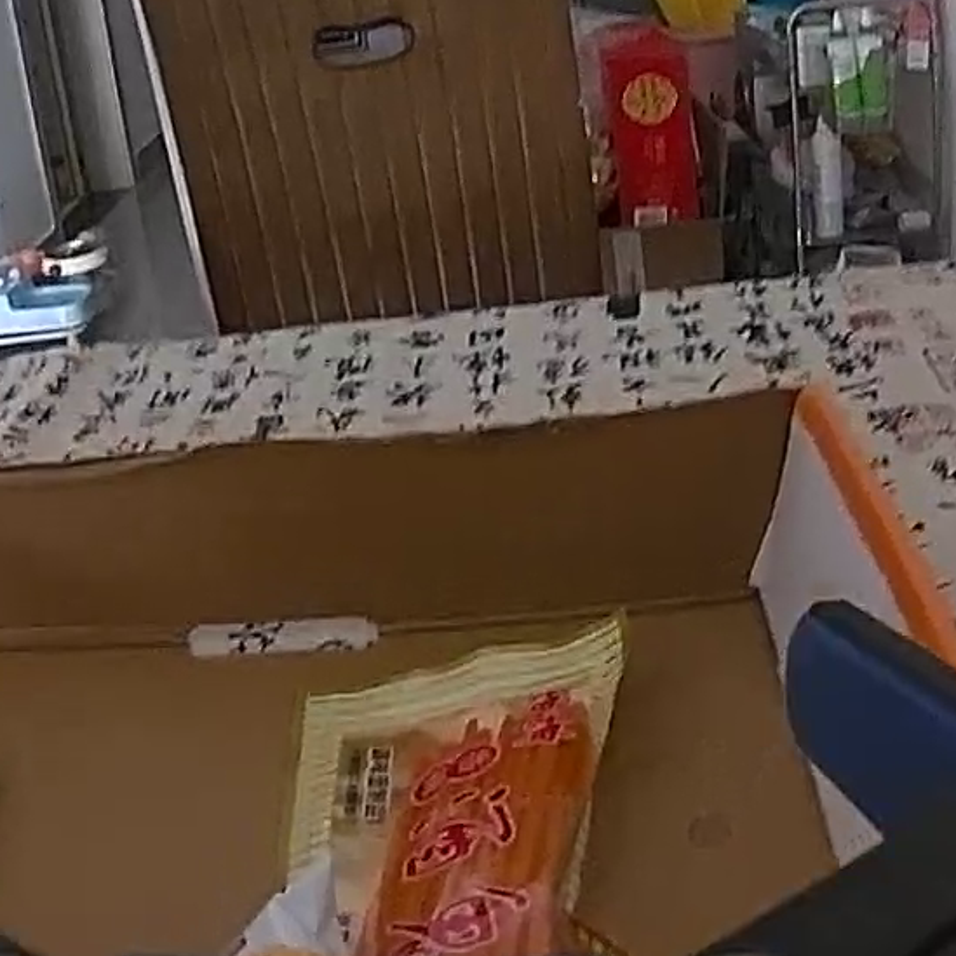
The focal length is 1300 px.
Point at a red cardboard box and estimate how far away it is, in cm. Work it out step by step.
Location: (641, 65)
Edges: (638, 23), (664, 221)
Apparent span = √((664 − 638)² + (221 − 23)²) = 200 px
Real span ≈ 29.7 cm
Depth = focal length × real span ÷ apparent span = 1300 × 29.7 ÷ 200 = 193.1 cm
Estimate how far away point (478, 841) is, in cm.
27.1
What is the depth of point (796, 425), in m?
0.349
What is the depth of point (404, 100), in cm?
115.0
